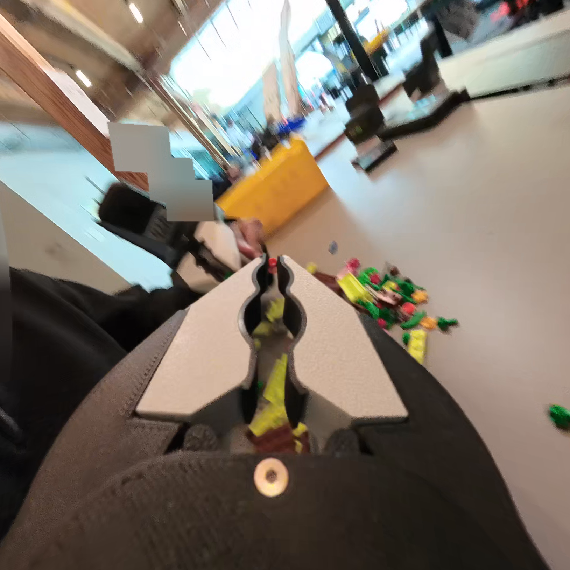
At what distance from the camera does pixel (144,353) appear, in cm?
Close to 7.7 cm.
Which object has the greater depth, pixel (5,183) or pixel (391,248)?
The farther one is pixel (5,183).
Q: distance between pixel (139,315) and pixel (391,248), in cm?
The distance is about 40.4 cm.
